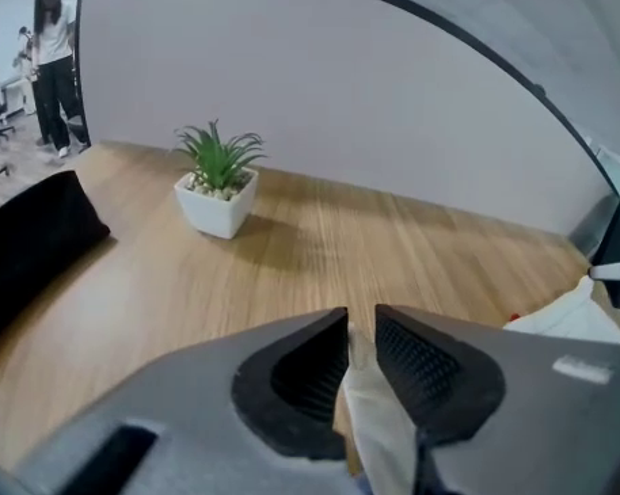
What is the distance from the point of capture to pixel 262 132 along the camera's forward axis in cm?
23.6

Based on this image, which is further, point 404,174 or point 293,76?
point 404,174

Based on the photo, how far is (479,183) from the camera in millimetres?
261

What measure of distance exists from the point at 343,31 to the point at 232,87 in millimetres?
142

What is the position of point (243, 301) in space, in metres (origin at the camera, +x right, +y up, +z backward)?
(-0.047, -0.039, -0.148)

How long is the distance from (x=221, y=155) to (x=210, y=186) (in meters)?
0.025

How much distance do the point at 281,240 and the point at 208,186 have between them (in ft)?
0.255

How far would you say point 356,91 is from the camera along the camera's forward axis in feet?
0.617

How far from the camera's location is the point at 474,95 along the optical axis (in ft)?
0.531

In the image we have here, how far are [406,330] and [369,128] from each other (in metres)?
0.234

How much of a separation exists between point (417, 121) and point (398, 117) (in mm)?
27

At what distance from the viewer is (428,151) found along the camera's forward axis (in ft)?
0.764

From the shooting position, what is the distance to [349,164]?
0.262m

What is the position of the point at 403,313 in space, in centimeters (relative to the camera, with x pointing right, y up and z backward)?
(4.5, -3.5, -9.6)

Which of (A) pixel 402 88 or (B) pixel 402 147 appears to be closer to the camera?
(A) pixel 402 88

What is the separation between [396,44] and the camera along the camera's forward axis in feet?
0.458

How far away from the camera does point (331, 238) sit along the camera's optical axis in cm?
20.7

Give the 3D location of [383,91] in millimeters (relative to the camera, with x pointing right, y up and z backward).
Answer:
(79, 180, -183)

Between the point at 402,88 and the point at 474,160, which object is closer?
the point at 402,88

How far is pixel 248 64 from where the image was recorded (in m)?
0.175

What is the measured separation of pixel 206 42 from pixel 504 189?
1.688 ft
